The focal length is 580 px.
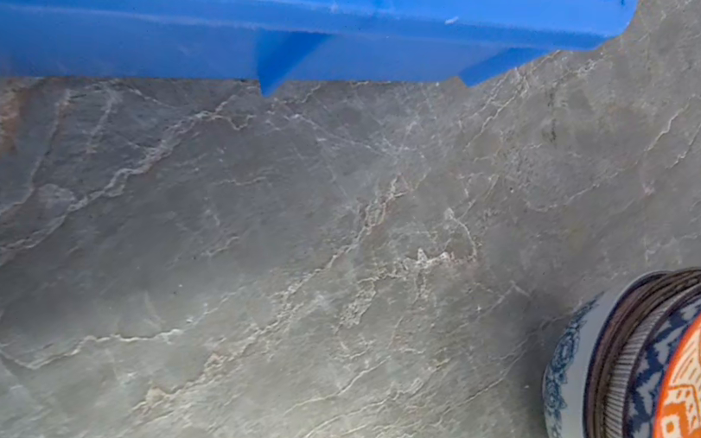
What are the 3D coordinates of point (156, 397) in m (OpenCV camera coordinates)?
(-0.069, 0.061, 0.213)

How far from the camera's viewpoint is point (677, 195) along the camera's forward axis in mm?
367

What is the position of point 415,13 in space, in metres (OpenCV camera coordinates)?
(0.018, -0.048, 0.159)

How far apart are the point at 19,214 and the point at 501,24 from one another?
0.160 metres

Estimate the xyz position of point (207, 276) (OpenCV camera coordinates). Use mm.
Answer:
(-52, 22, 226)

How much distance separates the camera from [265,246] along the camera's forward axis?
0.780ft

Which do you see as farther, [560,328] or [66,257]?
[560,328]

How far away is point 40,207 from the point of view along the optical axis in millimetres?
206

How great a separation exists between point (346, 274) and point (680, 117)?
26.4 centimetres

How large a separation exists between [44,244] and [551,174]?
238mm

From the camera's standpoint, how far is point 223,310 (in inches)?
8.94

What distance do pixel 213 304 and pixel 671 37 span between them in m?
0.330

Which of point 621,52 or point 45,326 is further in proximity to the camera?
point 621,52

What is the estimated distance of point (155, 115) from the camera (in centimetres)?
22.5

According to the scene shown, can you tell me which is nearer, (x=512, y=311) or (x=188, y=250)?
(x=188, y=250)

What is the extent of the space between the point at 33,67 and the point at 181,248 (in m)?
0.068

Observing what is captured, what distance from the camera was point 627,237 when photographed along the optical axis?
0.339m

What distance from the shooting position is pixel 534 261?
0.995 ft

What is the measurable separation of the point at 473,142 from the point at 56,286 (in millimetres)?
189

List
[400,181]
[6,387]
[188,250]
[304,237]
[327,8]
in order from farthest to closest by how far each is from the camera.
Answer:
[400,181]
[304,237]
[188,250]
[6,387]
[327,8]

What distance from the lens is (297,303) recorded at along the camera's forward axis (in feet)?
0.790

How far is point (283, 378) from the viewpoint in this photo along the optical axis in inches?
9.22

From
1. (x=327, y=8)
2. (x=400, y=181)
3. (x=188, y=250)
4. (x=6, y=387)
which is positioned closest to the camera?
(x=327, y=8)
